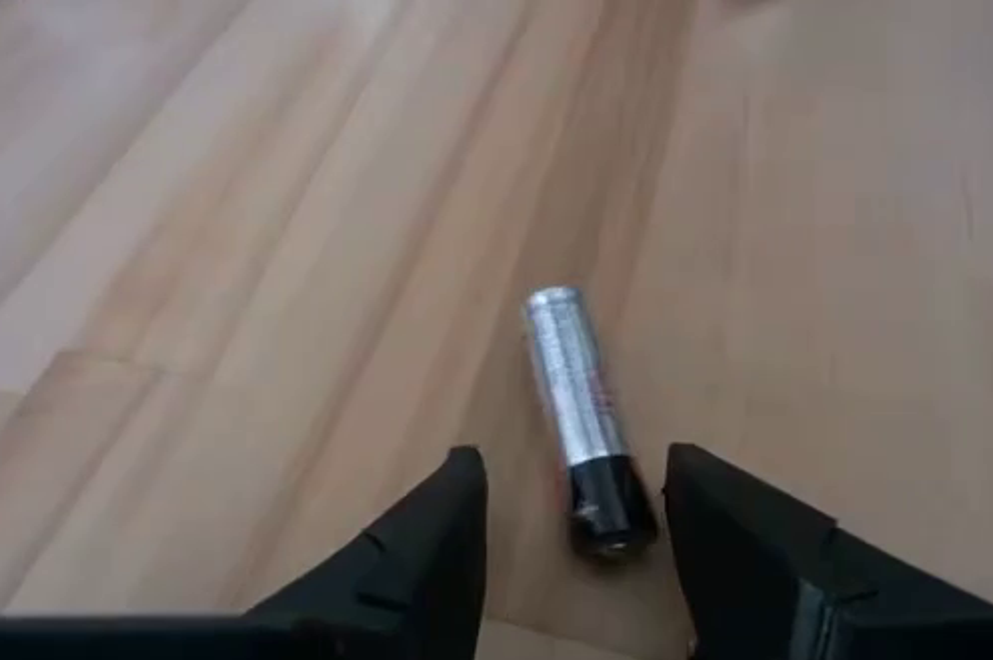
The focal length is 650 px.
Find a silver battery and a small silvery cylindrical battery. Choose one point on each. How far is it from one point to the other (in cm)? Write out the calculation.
Silver battery: at (563, 339), depth ~ 12.3 cm
Small silvery cylindrical battery: at (611, 517), depth ~ 10.5 cm
Difference across the image ~ 3.0 cm
Depth difference = 12.3 - 10.5 = 1.8 cm
Total distance = sqrt(difference across the image**2 + depth difference**2) = sqrt(3.0**2 + 1.8**2) = 3.5 cm
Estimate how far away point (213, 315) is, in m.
0.143
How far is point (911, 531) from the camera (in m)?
0.108
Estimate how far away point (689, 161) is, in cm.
15.8
